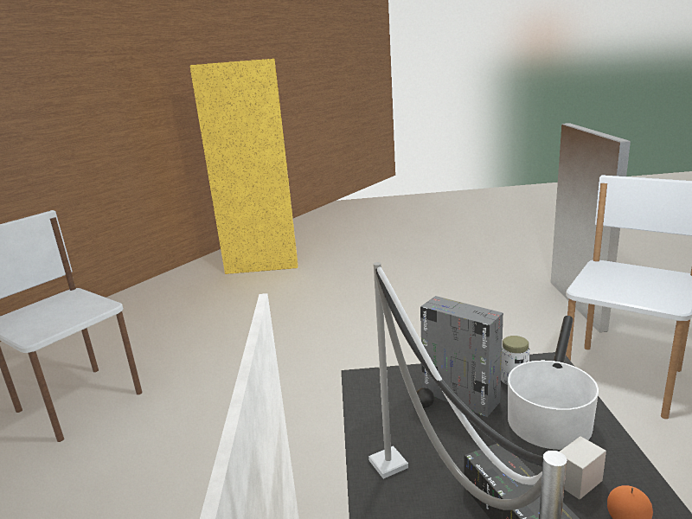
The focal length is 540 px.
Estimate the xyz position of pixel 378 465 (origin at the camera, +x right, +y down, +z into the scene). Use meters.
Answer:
(0.061, 0.389, 1.016)

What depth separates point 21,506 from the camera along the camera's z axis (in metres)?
1.932

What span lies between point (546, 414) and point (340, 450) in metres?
1.219

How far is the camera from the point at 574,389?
3.744 feet

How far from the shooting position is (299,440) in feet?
7.052

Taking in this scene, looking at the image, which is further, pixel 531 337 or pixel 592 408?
pixel 531 337

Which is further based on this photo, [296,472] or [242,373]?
[296,472]

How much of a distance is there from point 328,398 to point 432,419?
1304mm

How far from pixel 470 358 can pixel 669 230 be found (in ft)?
5.197

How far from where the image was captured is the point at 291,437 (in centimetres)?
217.2

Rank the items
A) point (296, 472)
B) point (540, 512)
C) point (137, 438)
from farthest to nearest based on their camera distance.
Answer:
point (137, 438) > point (296, 472) > point (540, 512)

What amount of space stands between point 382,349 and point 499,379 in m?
0.364

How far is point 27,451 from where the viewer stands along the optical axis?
7.246ft

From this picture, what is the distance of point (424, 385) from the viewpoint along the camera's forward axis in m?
1.232

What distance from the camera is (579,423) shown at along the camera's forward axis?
40.20 inches

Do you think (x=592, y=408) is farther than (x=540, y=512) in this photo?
Yes

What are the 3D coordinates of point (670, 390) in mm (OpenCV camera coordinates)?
(1243, 501, 2061)

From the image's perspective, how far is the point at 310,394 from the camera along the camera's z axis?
243.2 cm

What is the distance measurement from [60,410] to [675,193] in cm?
281.5

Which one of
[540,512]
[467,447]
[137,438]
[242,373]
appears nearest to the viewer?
[540,512]

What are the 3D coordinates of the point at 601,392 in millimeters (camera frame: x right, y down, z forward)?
(1089, 566, 2294)

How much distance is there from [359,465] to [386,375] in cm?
21.3

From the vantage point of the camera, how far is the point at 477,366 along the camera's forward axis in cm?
111.6
